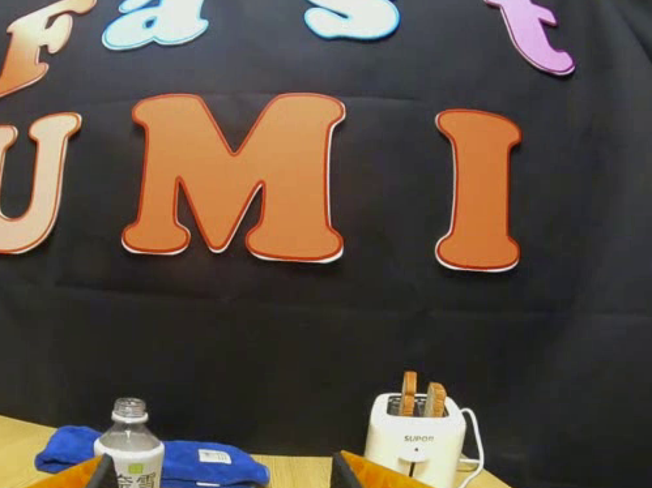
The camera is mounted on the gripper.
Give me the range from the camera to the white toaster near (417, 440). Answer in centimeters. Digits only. 36.3
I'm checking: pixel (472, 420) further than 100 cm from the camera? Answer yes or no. No
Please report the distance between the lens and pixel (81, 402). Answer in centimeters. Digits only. 51.7
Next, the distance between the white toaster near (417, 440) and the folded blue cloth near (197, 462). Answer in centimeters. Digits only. 28.6
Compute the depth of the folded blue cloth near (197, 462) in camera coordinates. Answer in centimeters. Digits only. 44.7
